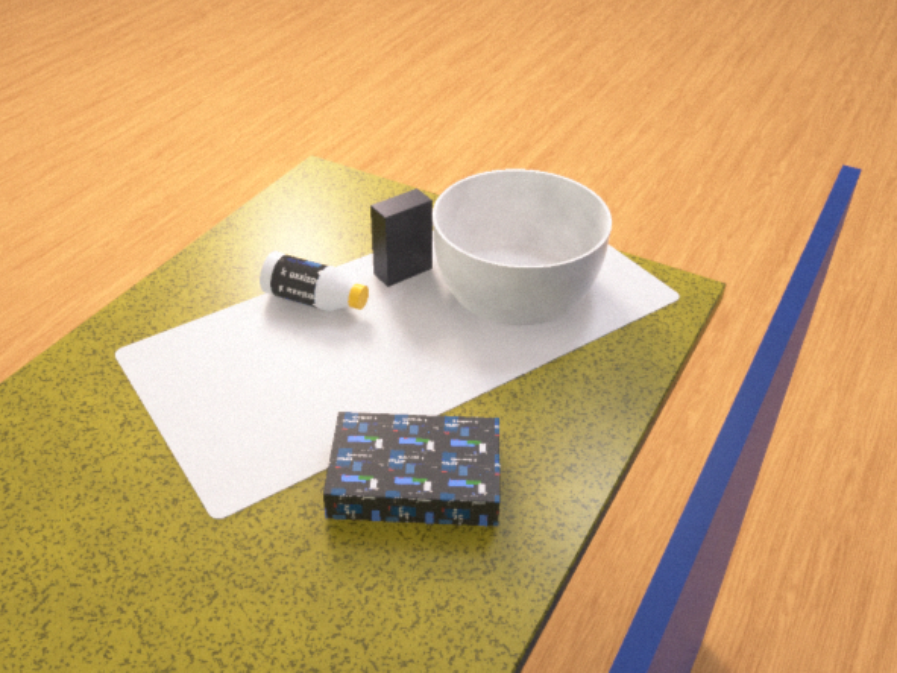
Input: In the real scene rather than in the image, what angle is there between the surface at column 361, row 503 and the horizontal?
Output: Around 88°
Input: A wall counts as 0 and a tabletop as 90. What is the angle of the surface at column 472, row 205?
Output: Around 7°
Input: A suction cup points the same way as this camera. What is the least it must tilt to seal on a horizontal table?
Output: Around 49°
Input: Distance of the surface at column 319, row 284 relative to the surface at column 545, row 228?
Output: Around 0.317 m
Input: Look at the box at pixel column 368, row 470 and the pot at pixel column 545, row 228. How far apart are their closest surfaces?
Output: Around 0.170 m
